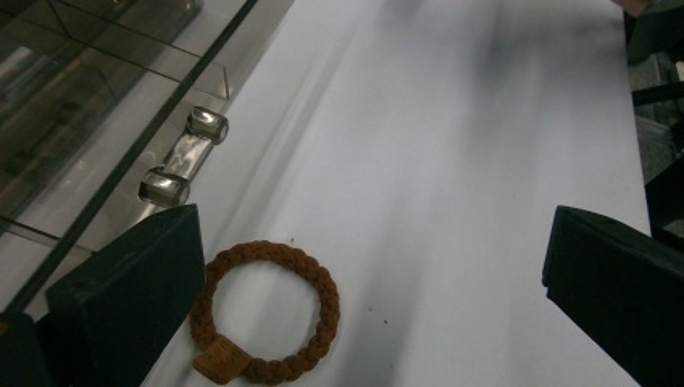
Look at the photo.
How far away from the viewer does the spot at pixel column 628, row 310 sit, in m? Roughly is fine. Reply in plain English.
From where the picture was taken, the spot at pixel column 628, row 310 is about 0.07 m away.
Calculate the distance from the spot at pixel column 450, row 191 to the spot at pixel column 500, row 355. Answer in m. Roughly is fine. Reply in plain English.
Straight-line distance, the spot at pixel column 450, row 191 to the spot at pixel column 500, row 355: 0.08 m.
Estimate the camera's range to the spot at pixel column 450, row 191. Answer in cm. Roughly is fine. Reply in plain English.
The range from the camera to the spot at pixel column 450, row 191 is 18 cm.
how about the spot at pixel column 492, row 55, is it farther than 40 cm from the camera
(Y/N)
N
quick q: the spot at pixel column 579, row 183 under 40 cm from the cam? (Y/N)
Y
